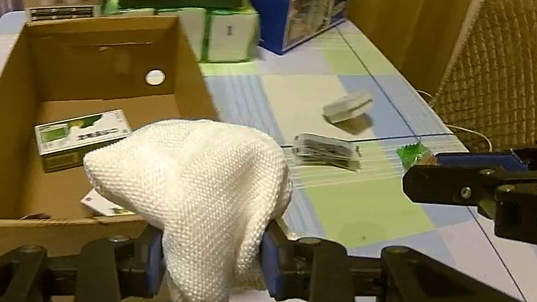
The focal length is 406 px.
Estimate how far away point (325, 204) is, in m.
0.465
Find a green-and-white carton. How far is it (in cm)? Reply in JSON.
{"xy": [81, 138], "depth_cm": 46.2}
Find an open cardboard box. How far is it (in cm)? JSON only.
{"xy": [54, 236], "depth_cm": 25.3}
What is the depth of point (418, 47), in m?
1.078
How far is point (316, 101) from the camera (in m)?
0.632
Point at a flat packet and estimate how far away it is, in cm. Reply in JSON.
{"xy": [327, 152], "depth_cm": 51.3}
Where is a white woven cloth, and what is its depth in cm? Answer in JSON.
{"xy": [194, 193], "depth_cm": 12.4}
